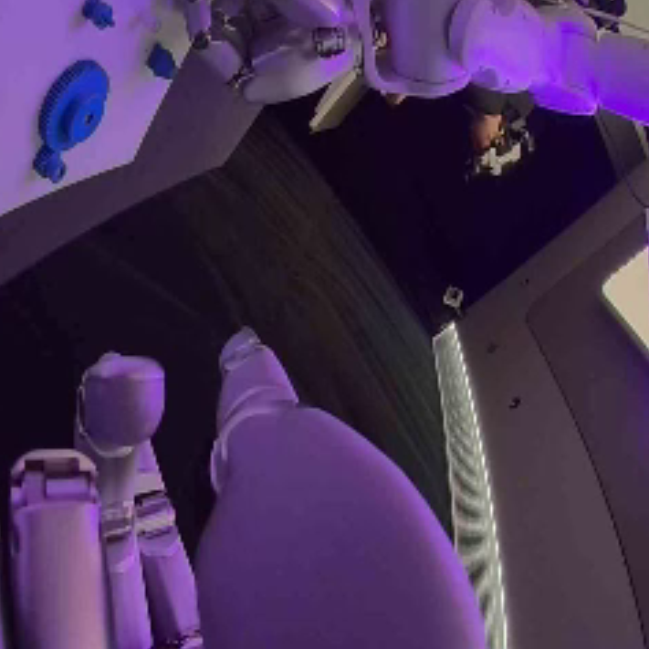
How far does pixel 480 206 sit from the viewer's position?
2753 mm

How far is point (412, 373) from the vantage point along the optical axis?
2135 mm

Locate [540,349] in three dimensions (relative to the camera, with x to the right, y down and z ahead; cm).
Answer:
(135.2, 5.8, 218.8)

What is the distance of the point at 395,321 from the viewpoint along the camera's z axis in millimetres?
2383

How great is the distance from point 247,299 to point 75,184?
0.80 metres

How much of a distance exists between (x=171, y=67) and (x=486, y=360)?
2481 millimetres

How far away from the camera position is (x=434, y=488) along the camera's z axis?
5.462 ft

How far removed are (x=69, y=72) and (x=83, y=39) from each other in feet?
0.07

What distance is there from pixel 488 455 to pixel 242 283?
4.910 ft

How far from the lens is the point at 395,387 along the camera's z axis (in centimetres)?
181.5

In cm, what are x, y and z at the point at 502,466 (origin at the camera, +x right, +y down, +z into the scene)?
(93.6, 52.1, 177.6)

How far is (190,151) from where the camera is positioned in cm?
56.0

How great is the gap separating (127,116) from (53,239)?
0.432 ft

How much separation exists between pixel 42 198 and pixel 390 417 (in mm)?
1493

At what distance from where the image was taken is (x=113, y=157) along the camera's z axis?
1.114 ft

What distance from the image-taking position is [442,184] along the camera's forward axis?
2.70 m

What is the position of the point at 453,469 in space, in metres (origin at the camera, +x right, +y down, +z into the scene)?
(0.726, 0.590, 1.940)

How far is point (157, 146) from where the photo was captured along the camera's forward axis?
43.1 cm
